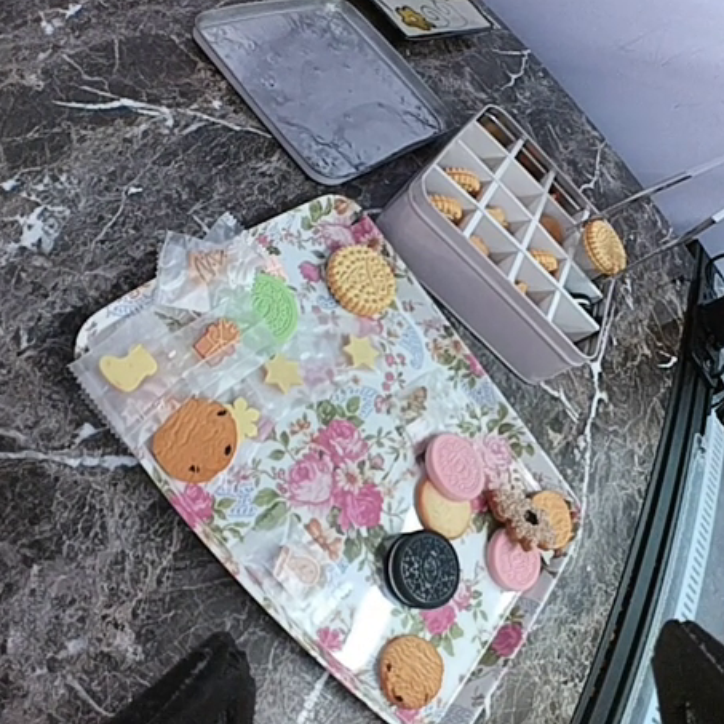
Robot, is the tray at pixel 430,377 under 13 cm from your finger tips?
No.
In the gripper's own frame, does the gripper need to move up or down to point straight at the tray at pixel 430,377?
Down.
